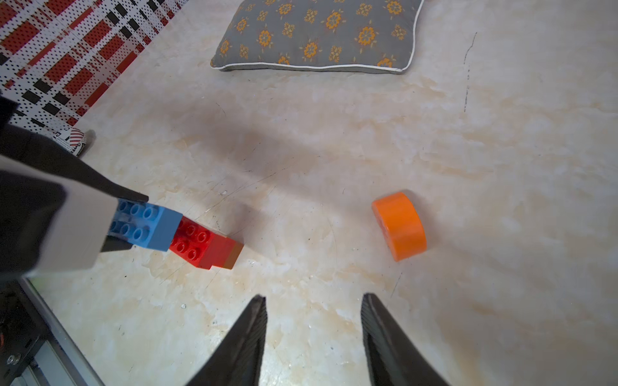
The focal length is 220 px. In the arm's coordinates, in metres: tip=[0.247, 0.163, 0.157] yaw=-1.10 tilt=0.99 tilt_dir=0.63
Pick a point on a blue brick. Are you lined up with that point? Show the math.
Blue brick: at (147, 225)
Where the gripper would land if it went straight down: (346, 317)
Gap right in the image ≈ -0.140 m
Gap up in the image ≈ 0.057 m
Image right, in the arm's axes = (cos(yaw), sin(yaw)) = (cos(-1.10), sin(-1.10)) = (0.454, -0.891)
Image up, in the arm's axes = (-sin(yaw), cos(yaw)) = (0.891, 0.454)
Move = gap right * image right + gap up * image up = -0.140 * (0.454, -0.891) + 0.057 * (0.891, 0.454) = (-0.013, 0.151) m
Target = tip + move = (0.247, 0.163) + (-0.013, 0.151) = (0.234, 0.314) m
Distance to move = sqrt((-0.013)^2 + 0.151^2) = 0.152 m
Lined up (within 0.02 m)? 0.152 >= 0.02, so no
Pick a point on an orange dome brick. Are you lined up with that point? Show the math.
Orange dome brick: at (399, 225)
Where the gripper would land if it went straight down: (346, 317)
Gap right in the image ≈ 0.061 m
Gap up in the image ≈ 0.073 m
Image right, in the arm's axes = (cos(yaw), sin(yaw)) = (cos(-1.10), sin(-1.10)) = (0.454, -0.891)
Image up, in the arm's axes = (-sin(yaw), cos(yaw)) = (0.891, 0.454)
Move = gap right * image right + gap up * image up = 0.061 * (0.454, -0.891) + 0.073 * (0.891, 0.454) = (0.093, -0.021) m
Target = tip + move = (0.247, 0.163) + (0.093, -0.021) = (0.340, 0.142) m
Distance to move = sqrt(0.093^2 + (-0.021)^2) = 0.095 m
Lined up (within 0.02 m)? 0.095 >= 0.02, so no
